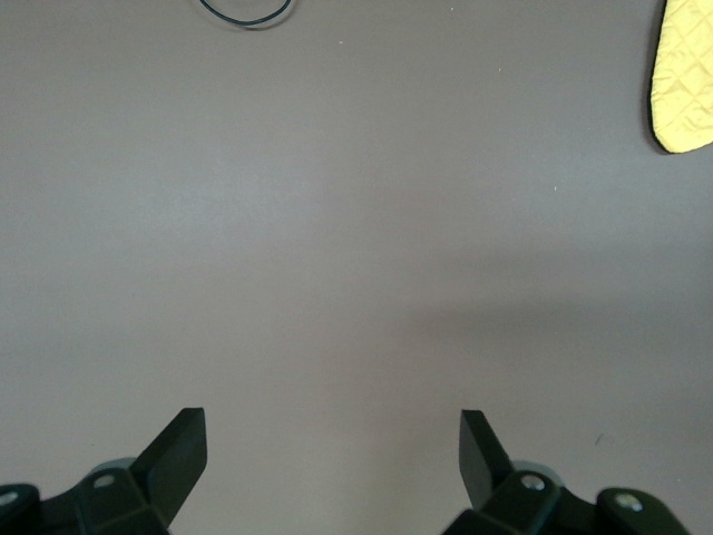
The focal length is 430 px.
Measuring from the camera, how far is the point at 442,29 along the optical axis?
58.0 centimetres

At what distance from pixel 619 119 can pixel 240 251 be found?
560 mm

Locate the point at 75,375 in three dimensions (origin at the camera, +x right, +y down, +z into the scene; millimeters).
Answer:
(-425, 153, 639)

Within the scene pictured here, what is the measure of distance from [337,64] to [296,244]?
0.829 feet

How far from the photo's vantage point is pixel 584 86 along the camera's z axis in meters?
0.59

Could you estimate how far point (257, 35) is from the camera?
583mm

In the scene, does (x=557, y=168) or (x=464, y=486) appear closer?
(x=557, y=168)

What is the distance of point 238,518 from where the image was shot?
662 mm

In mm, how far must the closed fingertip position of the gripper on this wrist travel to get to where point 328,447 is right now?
523

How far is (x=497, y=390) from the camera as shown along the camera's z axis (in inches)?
24.95

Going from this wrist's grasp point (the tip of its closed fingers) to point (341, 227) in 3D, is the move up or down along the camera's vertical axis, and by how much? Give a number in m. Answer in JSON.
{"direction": "up", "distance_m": 0.125}

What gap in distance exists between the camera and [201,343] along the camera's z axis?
63.1cm

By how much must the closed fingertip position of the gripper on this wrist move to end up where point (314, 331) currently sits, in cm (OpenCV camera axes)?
(-5.5, 2.3, 46.1)

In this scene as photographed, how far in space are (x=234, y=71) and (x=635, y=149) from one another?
22.26 inches

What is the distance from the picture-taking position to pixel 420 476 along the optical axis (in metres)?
0.65

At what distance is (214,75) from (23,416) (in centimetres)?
58.0

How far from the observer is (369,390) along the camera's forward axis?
635mm

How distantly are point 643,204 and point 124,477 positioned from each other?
2.269ft

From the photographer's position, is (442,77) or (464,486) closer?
(442,77)

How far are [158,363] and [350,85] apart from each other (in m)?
0.49

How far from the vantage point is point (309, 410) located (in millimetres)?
640

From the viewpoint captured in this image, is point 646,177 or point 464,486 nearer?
point 646,177

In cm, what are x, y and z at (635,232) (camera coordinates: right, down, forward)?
(39.1, -5.7, 60.8)

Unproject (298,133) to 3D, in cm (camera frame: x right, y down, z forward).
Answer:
(-8.6, -19.2, 59.6)

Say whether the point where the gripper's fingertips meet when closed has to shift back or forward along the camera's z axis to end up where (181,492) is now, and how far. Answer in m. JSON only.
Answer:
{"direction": "back", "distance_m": 0.033}
